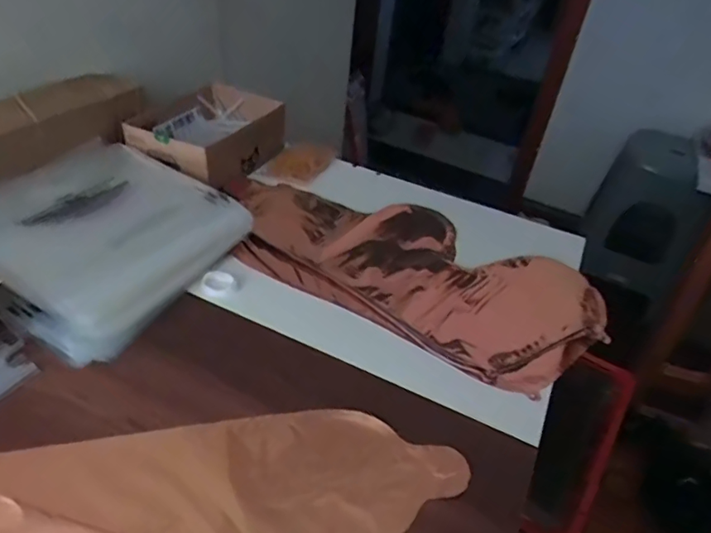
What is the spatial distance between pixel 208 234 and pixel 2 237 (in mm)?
183

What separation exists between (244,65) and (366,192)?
36.6 centimetres

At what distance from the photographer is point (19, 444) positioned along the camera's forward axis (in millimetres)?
368

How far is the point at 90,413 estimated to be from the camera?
39.2 cm

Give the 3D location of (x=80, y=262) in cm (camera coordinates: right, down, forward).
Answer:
(-25.4, -0.3, 47.7)

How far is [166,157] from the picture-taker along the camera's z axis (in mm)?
616

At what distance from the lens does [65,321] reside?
43.5 centimetres

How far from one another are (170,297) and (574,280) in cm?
42.9

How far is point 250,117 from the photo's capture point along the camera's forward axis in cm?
74.2

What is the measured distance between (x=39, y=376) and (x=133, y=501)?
145mm

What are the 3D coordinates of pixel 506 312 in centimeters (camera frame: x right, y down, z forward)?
(15.6, 4.7, 53.2)

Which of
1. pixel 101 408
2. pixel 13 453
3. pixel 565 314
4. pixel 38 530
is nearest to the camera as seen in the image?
pixel 38 530

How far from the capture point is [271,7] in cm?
81.0

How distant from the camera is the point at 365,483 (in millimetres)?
374

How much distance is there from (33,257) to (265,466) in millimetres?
289

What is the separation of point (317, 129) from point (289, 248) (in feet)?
2.586

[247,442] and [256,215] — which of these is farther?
[256,215]

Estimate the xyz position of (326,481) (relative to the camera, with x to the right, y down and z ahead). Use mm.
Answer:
(-21, 154, 370)

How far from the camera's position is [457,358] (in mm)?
474

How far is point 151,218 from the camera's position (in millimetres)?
538

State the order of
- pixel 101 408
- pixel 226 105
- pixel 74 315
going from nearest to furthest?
pixel 101 408, pixel 74 315, pixel 226 105

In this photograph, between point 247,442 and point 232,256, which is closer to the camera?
point 247,442

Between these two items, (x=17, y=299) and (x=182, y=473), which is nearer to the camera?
(x=182, y=473)
